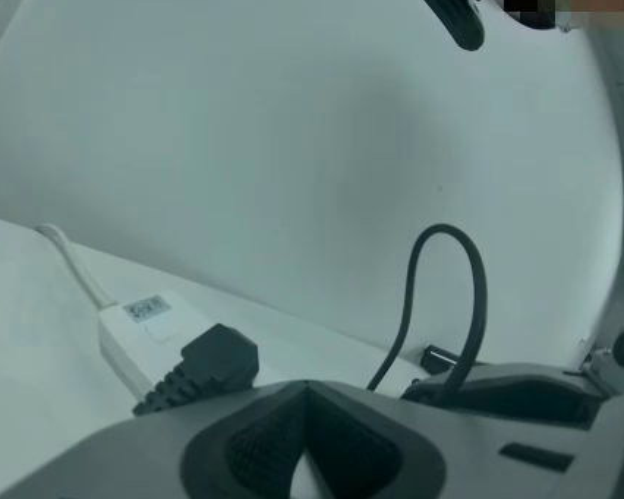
Question: Is pixel x=364, y=300 out past 160 mm from the camera? (yes/no)
Answer: Yes

Question: closest to cam between pixel x=390, y=233 and pixel x=262, y=135?
Answer: Pixel x=262, y=135

Question: For this image, determine the depth of pixel x=317, y=193. Give it in millimeters. A rough figure will do.
Answer: 226 mm

Question: I need the actual distance from pixel x=364, y=300 to pixel x=317, y=193, not the on-screen one. Give it in millimeters. A rough figure will do.
Answer: 144 mm

Question: How far does pixel x=396, y=214 lie from the point of view of this shot, in millimeters? A rough figure will do.
Answer: 252 mm

Question: So how far is pixel x=262, y=135 from pixel x=390, y=233, in millimeters? A rough figure will do.
Answer: 175 mm

Question: Using depth, how far is pixel x=396, y=214 from pixel x=325, y=275, in millimeters? A rough figure will do.
Answer: 110 mm

